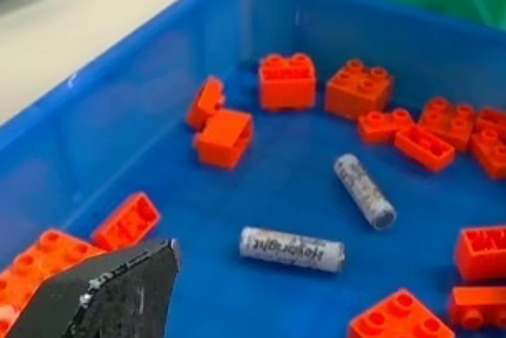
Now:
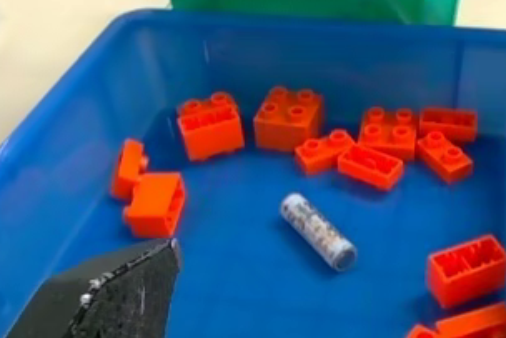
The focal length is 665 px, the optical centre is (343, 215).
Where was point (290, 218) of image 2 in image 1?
[342, 175]
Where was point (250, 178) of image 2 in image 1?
[313, 135]
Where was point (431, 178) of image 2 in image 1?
[478, 171]
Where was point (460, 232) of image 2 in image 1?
[494, 218]
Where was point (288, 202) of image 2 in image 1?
[343, 160]
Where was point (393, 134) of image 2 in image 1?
[451, 123]
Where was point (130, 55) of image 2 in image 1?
[230, 4]
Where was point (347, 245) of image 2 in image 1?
[388, 207]
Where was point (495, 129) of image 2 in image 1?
out of view
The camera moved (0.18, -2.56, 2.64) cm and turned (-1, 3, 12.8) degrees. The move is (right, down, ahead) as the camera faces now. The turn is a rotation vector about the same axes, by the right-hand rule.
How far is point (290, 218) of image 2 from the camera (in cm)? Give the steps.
Same point in image 1: (342, 175)
Lens distortion: small
With the camera's turn undone = (342, 175) rotated by (1, -3, -12.8) degrees = (297, 168)
Disparity in y = 168 - 218 = -50 px
Pixels from centre = 168 - 215 = -47 px
Depth = (focal length * move down - pixels from centre * move ahead) / disparity = (665 * (-2.56) - (-47) * 2.64) / (-50) = (-1702.4 - (-124.08)) / (-50) = -1578.32 / (-50) = 31.6 cm
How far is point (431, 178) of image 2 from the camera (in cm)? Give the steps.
Same point in image 1: (478, 171)
Lens distortion: small
With the camera's turn undone = (478, 171) rotated by (1, -3, -12.8) degrees = (428, 135)
Disparity in y = 135 - 178 = -43 px
Pixels from centre = 135 - 215 = -80 px
Depth = (focal length * move down - pixels from centre * move ahead) / disparity = (665 * (-2.56) - (-80) * 2.64) / (-43) = (-1702.4 - (-211.2)) / (-43) = -1491.2 / (-43) = 34.7 cm
